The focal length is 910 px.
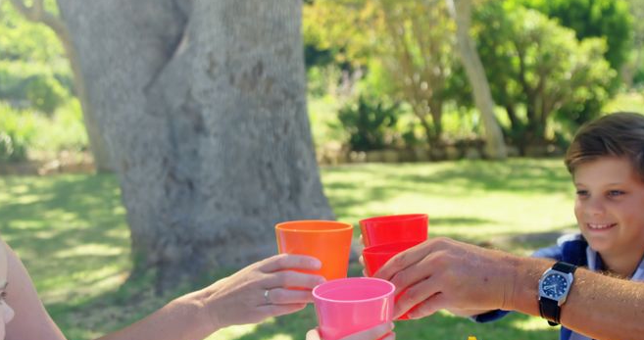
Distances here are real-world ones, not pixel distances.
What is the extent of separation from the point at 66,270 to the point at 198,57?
3.03 metres

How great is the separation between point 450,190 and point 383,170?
2.85m

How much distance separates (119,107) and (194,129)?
0.65 meters

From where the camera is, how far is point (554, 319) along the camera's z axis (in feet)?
6.78

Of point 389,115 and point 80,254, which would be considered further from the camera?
point 389,115

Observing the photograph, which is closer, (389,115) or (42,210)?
(42,210)

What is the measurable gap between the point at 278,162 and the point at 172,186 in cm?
94

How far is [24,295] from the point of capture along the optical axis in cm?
280

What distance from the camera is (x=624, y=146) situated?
10.6ft

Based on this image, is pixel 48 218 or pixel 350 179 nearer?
pixel 48 218

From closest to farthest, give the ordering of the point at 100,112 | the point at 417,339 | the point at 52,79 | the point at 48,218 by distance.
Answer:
the point at 417,339 < the point at 100,112 < the point at 48,218 < the point at 52,79

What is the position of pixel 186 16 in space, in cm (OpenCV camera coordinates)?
(-118, -135, 809)

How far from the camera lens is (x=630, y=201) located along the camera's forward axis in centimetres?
323

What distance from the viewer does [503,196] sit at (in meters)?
12.8

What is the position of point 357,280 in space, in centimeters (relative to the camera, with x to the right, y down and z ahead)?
(7, 23, 189)

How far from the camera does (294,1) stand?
7.78 meters

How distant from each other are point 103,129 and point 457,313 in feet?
19.8

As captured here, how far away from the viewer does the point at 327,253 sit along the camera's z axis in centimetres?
214

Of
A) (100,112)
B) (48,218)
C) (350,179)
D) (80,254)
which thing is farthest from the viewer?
(350,179)

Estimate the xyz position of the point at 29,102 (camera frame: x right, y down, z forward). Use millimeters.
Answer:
(-7667, -1782, 24571)

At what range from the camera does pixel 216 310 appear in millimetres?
2393

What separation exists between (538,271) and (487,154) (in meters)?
15.7

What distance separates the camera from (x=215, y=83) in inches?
303
